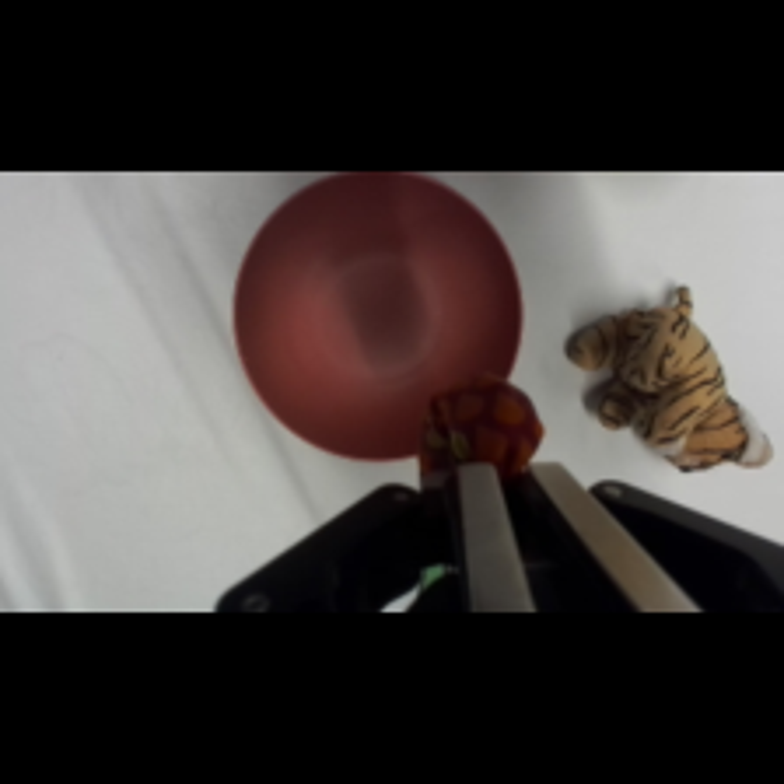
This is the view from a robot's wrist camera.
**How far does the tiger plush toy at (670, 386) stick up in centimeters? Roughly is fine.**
8 cm

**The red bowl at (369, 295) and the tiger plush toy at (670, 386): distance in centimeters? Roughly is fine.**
21 cm

